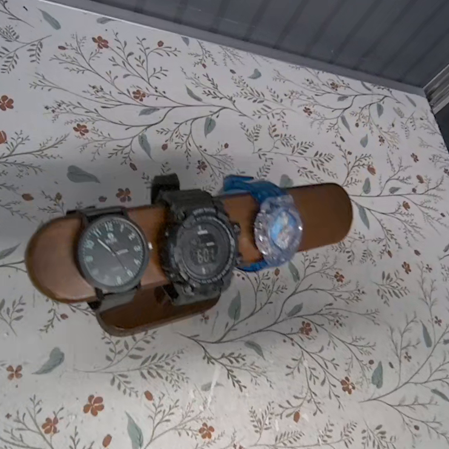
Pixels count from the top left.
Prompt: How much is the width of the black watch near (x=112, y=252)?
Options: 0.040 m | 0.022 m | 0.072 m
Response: 0.040 m

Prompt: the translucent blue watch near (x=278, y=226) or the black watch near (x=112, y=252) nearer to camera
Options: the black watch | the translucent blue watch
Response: the black watch

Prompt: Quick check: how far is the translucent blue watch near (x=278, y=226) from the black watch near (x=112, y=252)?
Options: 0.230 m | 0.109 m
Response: 0.109 m

